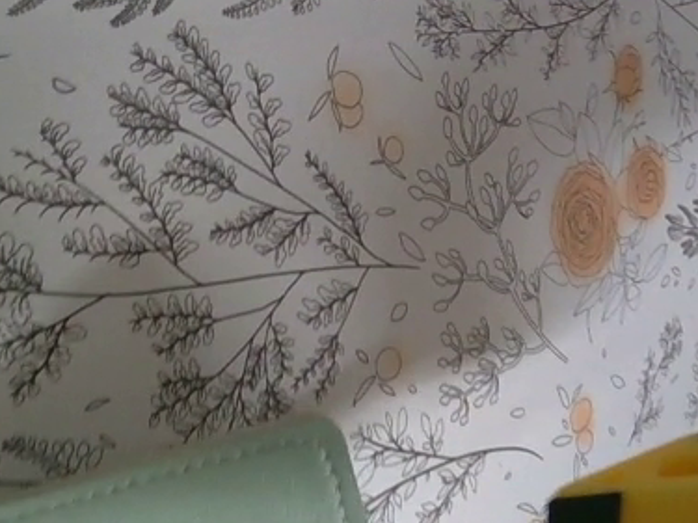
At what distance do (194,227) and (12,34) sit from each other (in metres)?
0.049

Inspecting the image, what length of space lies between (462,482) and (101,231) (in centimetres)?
12.8

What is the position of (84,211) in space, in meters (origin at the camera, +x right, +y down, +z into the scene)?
(-0.050, -0.009, 0.136)

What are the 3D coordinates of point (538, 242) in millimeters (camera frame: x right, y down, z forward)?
(59, -6, 229)

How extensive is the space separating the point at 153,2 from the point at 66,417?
0.083 meters

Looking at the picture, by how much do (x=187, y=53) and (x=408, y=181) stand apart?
0.222 ft

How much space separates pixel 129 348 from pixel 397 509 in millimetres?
90

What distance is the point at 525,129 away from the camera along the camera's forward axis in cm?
22.3

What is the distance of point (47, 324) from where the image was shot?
0.132 metres

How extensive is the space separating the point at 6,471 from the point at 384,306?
0.318 ft

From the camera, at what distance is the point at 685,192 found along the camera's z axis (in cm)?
28.9

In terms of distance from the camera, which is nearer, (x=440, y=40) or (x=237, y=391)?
(x=237, y=391)

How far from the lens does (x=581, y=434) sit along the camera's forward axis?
248 millimetres

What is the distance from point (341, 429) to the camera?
0.179 meters

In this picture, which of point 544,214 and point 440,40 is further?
point 544,214

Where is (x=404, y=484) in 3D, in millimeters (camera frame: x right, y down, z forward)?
(15, 60, 193)

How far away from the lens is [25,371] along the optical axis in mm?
129

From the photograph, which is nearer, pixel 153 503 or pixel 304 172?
pixel 153 503

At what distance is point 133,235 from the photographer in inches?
5.62

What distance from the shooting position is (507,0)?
21.5 cm

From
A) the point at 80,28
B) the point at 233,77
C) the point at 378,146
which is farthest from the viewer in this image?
the point at 378,146

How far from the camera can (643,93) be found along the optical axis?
26.6cm

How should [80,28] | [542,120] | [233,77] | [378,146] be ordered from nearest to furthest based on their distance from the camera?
1. [80,28]
2. [233,77]
3. [378,146]
4. [542,120]
